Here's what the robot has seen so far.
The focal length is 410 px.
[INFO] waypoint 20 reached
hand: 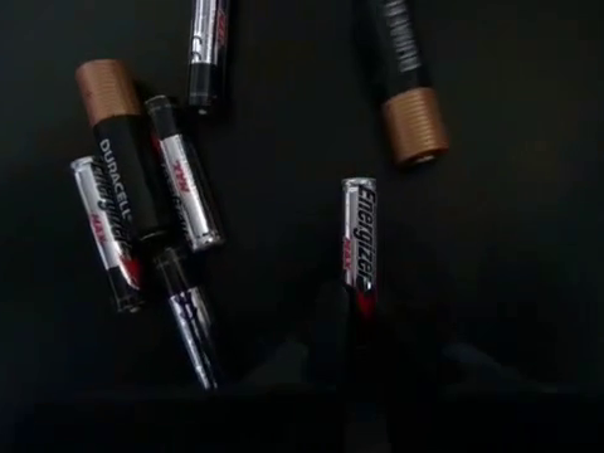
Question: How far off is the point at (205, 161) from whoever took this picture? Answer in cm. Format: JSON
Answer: {"estimate_cm": 11.9}

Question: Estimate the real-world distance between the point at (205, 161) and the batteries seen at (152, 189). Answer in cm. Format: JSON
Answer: {"estimate_cm": 1.7}

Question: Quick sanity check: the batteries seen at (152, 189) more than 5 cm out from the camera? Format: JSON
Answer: {"estimate": true}

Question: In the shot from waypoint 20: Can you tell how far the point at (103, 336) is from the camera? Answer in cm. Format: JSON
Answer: {"estimate_cm": 12.0}

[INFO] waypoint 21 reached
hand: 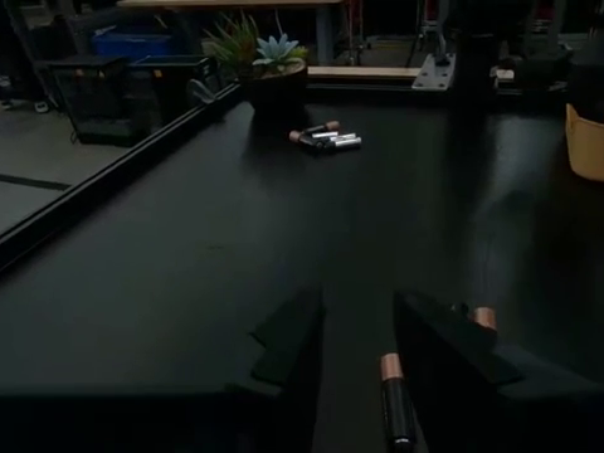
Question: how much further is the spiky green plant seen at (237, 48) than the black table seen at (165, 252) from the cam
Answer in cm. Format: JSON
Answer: {"estimate_cm": 19.1}

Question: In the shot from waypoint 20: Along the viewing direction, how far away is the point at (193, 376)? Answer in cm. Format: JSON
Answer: {"estimate_cm": 11.6}

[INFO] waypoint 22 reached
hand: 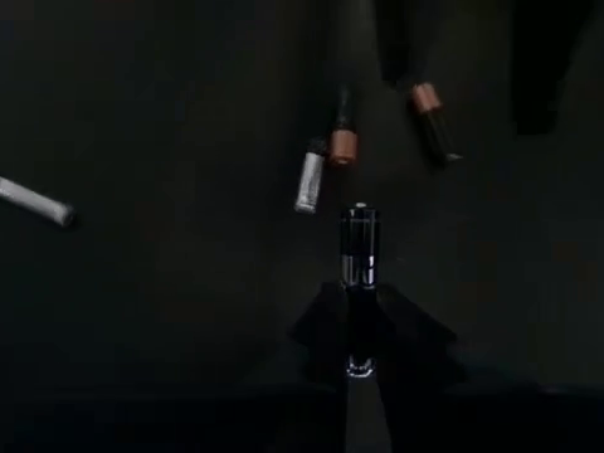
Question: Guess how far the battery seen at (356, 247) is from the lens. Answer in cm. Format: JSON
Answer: {"estimate_cm": 10.2}

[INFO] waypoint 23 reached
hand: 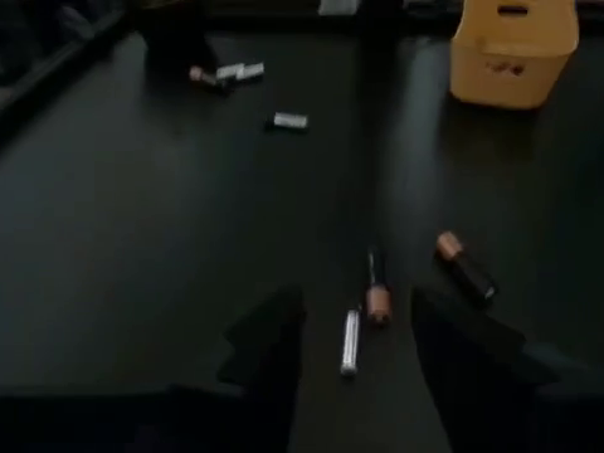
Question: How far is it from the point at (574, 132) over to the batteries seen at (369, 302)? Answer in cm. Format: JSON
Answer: {"estimate_cm": 27.0}

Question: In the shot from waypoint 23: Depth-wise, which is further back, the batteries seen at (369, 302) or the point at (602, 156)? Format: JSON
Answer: {"estimate": "point at (602, 156)"}

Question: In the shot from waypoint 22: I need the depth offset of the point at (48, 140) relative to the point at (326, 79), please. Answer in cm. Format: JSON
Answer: {"estimate_cm": -4.2}

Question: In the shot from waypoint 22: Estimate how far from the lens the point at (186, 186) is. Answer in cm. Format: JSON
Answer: {"estimate_cm": 20.9}

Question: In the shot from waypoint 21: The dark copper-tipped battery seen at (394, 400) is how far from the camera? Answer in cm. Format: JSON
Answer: {"estimate_cm": 21.4}

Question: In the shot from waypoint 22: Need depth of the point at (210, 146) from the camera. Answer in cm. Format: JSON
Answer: {"estimate_cm": 21.8}

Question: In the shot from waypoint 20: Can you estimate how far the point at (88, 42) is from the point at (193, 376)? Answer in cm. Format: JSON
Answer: {"estimate_cm": 10.3}

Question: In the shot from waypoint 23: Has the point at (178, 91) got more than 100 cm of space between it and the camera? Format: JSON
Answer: {"estimate": false}

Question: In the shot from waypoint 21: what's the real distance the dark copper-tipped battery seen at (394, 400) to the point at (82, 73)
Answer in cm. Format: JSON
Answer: {"estimate_cm": 285.9}

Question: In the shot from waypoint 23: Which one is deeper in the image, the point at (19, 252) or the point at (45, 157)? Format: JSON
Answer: {"estimate": "point at (45, 157)"}

